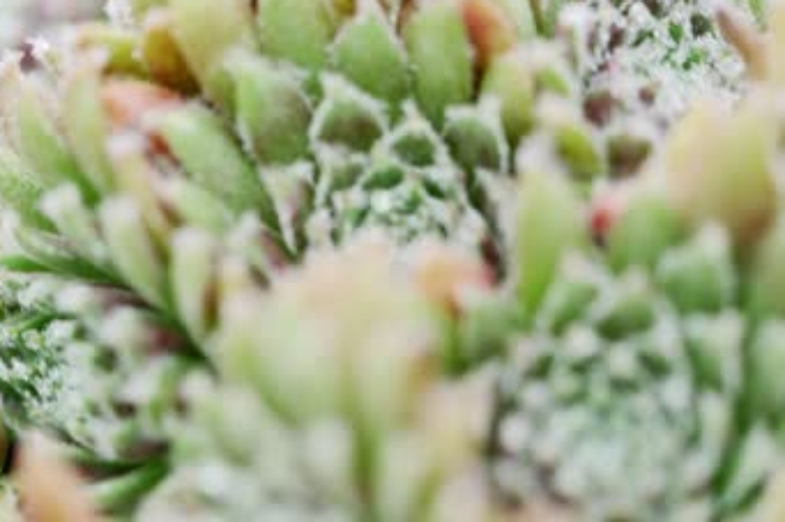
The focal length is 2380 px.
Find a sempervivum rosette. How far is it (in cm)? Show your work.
Pixel: (95, 382)
Edge pixels: (31, 283), (157, 481)
Size in the image = sqrt((157 - 31)^2 + (481 - 283)^2) = 235 px
Actual size ≈ 1.7 cm
Depth = focal length * actual size / size in the image = 2380 * 1.7 / 235 = 17.2 cm
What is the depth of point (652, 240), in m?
0.159
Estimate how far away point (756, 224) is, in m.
0.159
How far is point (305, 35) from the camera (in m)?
0.173
